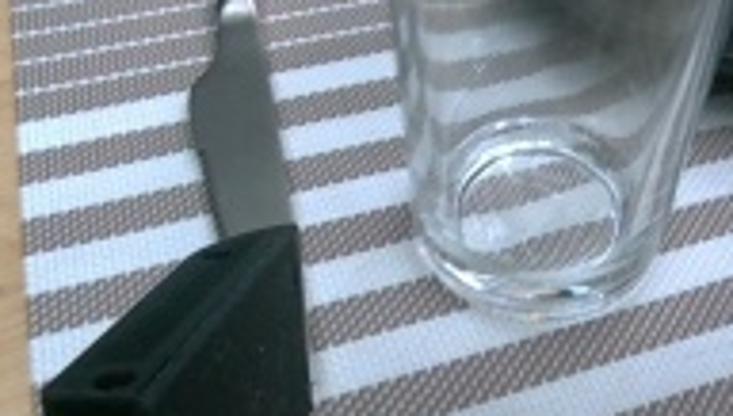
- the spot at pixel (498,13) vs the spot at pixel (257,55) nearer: spot at pixel (498,13)
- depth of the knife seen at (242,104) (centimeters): 22.2
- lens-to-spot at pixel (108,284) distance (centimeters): 19.3
